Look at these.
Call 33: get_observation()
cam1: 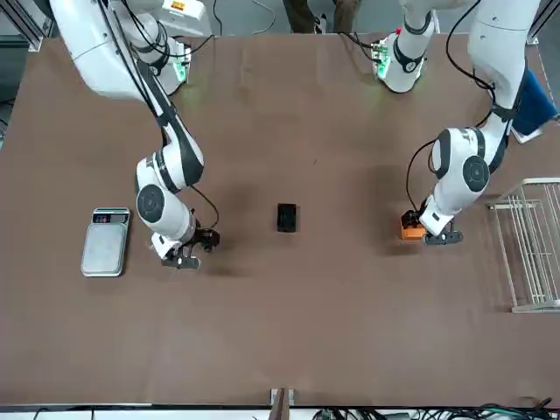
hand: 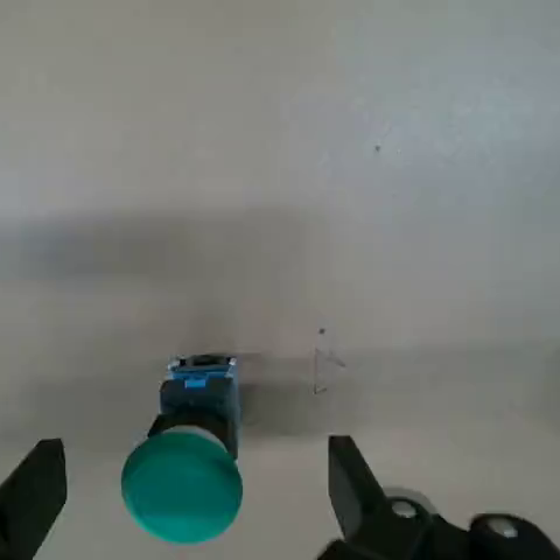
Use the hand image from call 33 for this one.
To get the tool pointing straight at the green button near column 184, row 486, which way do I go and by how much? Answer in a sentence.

Go 0.4 centimeters to the left and 0.7 centimeters down.

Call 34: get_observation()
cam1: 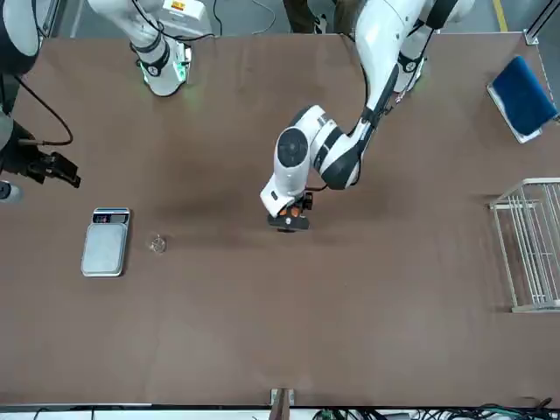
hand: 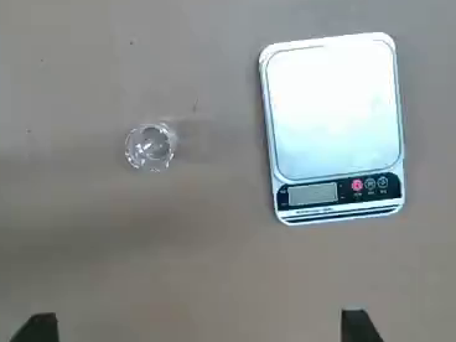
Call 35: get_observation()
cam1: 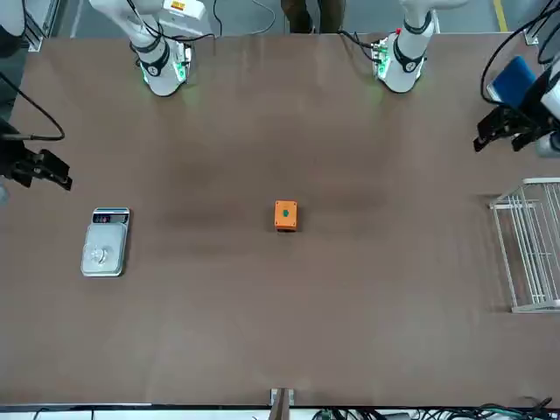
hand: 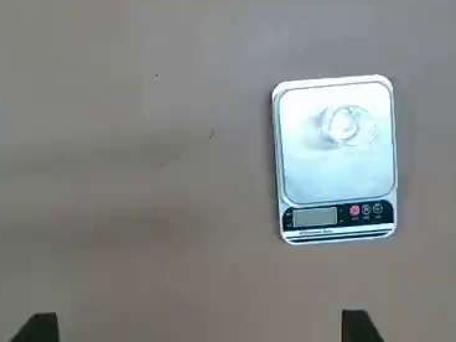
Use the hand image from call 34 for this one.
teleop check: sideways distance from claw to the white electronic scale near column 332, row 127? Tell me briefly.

11.6 centimeters to the right.

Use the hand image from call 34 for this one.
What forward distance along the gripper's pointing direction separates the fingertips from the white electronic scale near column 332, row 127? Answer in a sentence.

That'd be 36.6 centimeters.

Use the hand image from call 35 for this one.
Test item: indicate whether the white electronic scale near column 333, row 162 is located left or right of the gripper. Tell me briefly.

Right, judging by the image.

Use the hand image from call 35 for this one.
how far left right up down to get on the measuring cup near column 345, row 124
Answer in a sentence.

Correction is 14.2 centimeters to the right and 3.2 centimeters up.

